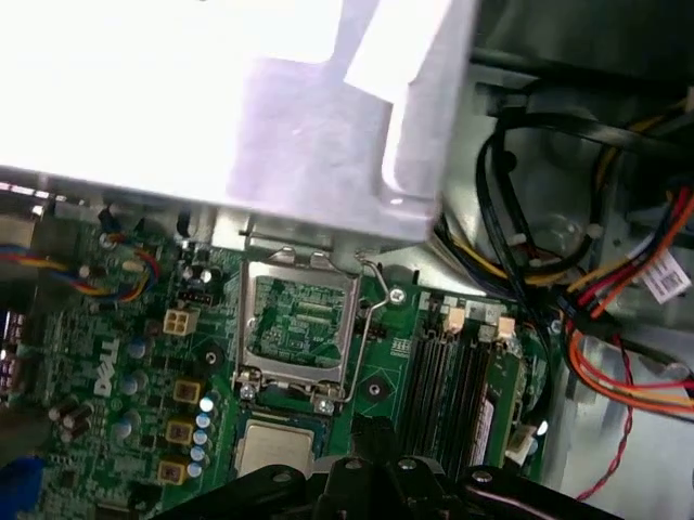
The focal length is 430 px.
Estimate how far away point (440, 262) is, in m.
0.20
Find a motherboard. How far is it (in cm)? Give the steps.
Location: (242, 365)
Edge pixels: (23, 390), (525, 328)
Size in pixels = √((525 − 23)² + (390 − 328)²) = 506 px
Physical size ≈ 22.9 cm
Depth = focal length × physical size / size in pixels = 430 × 22.9 / 506 = 19.5 cm
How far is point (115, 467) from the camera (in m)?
0.20
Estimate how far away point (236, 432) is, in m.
0.19
